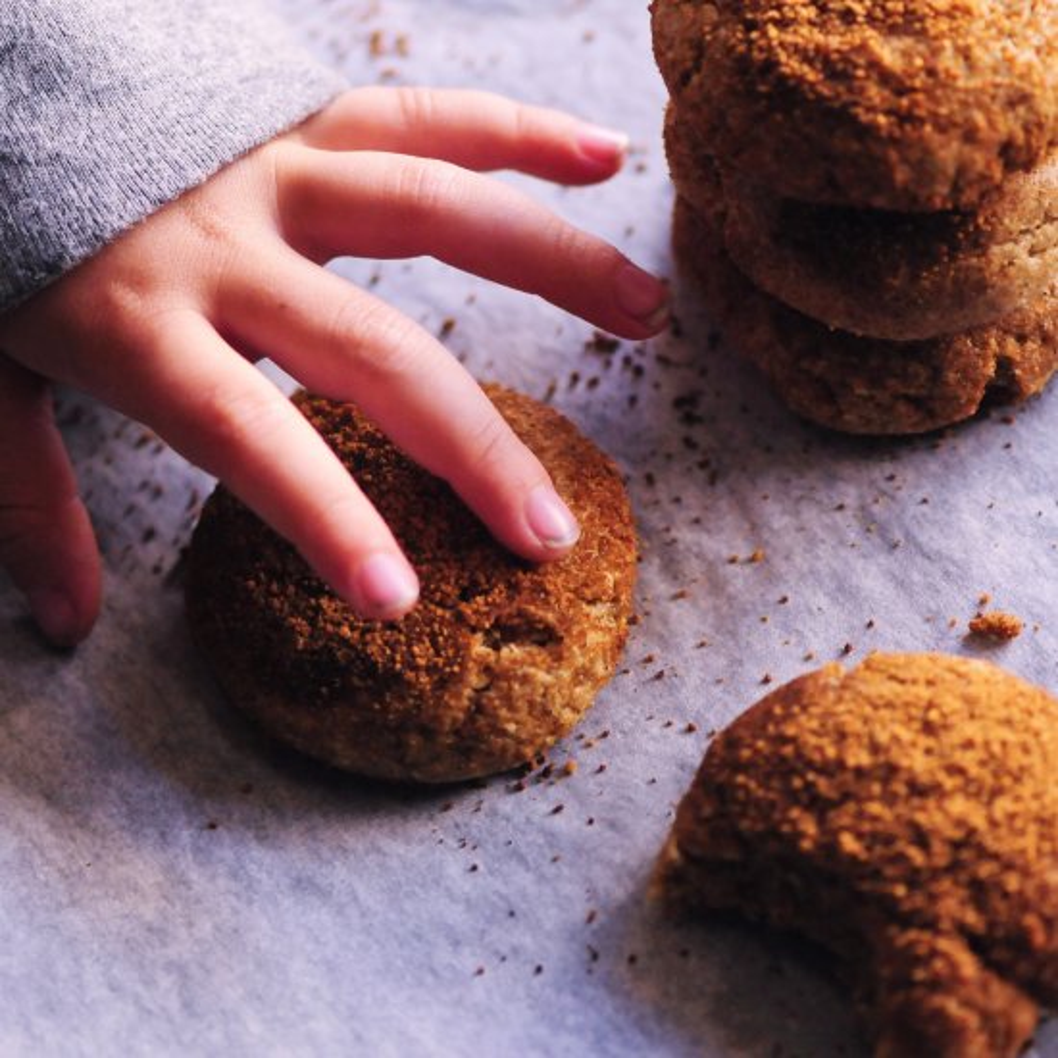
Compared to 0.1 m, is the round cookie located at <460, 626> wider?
no

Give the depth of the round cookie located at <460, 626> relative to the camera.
30.3 cm

